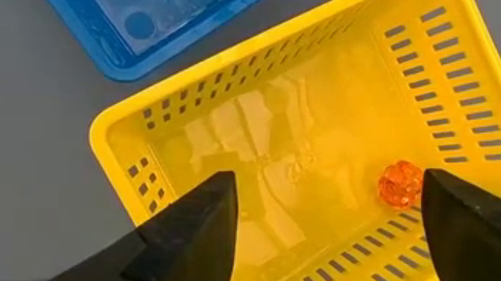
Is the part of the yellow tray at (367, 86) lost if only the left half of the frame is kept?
yes

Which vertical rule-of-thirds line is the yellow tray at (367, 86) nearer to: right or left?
right

